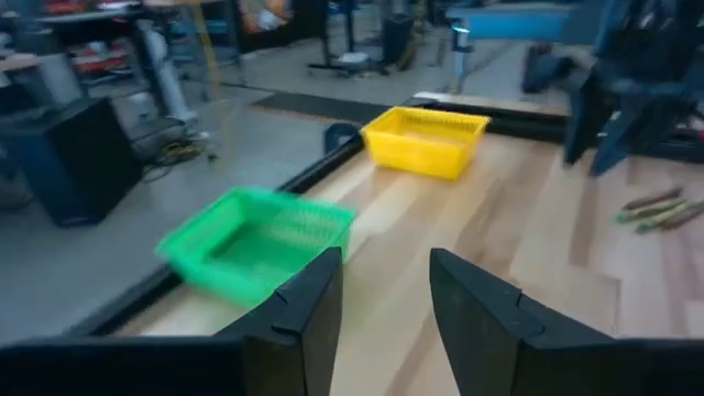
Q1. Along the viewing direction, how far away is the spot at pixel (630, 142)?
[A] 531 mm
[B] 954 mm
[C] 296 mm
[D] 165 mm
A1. [C]

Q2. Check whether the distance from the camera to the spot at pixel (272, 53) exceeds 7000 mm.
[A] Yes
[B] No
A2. [B]

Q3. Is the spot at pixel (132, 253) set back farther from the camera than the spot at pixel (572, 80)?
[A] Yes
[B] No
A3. [A]

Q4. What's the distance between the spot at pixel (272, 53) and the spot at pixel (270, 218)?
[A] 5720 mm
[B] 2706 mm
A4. [A]

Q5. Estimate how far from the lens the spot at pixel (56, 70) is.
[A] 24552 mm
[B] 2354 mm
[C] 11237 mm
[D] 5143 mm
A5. [B]

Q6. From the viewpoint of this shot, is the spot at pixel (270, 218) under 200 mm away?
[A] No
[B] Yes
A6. [A]

